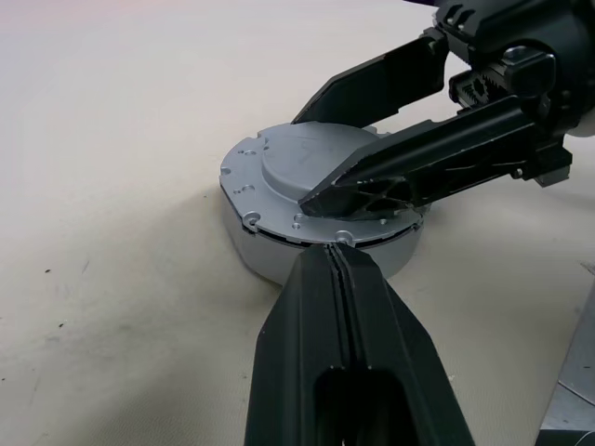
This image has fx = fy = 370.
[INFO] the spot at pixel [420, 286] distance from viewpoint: 148 millimetres.
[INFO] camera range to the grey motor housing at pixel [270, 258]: 130 millimetres.
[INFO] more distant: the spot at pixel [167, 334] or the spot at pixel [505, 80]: The spot at pixel [167, 334].
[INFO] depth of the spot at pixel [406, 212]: 130 millimetres.
